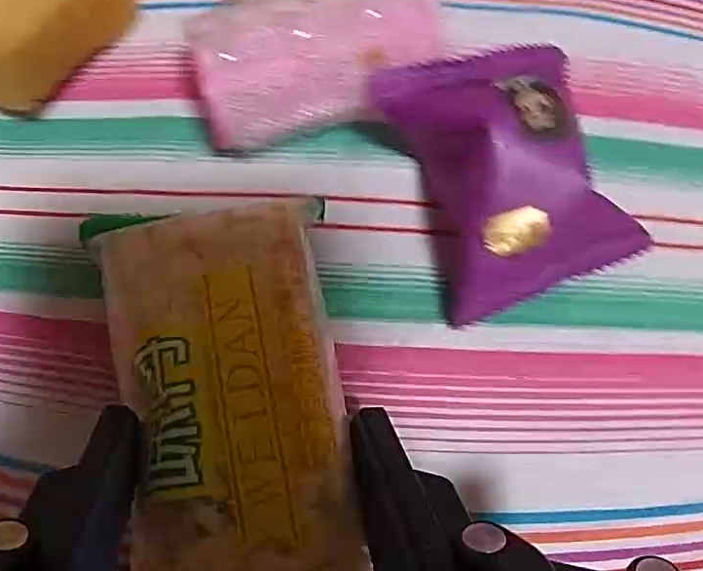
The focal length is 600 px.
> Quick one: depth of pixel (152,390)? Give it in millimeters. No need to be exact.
115
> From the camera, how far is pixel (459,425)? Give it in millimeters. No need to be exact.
136
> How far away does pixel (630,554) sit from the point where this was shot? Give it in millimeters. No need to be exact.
124
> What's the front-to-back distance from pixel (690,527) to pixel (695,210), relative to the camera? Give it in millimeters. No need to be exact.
28
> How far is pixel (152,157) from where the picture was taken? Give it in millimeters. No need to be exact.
158
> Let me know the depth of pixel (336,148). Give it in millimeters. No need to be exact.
159
